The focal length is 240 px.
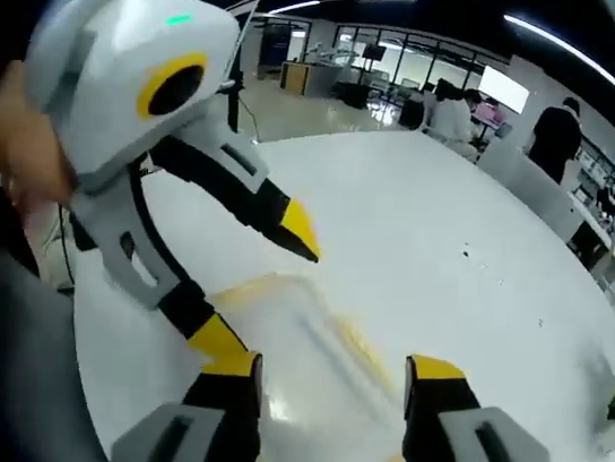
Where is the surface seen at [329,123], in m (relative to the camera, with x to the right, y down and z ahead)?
(0.275, -1.464, 3.014)

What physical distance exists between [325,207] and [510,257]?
16.19 inches

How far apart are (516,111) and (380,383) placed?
9.833 ft

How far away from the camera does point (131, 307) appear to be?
219mm

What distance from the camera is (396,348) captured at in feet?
0.74

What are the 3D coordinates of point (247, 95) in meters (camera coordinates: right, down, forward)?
(-1.198, -2.564, 3.908)

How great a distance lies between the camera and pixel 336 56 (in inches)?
155.65

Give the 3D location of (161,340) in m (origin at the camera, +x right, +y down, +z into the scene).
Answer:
(-0.160, 0.113, 0.201)

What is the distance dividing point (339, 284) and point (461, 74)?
5515 mm

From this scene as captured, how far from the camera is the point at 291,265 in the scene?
29.7cm

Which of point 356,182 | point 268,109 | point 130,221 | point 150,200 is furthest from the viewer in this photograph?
point 268,109

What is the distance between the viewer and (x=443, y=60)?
346.9cm

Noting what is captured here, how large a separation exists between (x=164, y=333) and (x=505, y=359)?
1.425ft

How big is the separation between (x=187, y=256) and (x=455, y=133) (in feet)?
7.43

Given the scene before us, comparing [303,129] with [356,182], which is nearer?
[356,182]

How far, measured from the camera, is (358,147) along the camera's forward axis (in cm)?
62.8

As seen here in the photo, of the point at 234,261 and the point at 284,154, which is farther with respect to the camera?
the point at 284,154

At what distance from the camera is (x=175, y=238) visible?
0.31 metres

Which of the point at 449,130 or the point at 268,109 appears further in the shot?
the point at 268,109

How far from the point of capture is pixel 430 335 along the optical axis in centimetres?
23.9

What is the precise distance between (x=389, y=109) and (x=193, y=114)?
4.82 meters

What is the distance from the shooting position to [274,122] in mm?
2804

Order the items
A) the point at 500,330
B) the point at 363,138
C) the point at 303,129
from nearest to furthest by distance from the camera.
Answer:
the point at 500,330 < the point at 363,138 < the point at 303,129
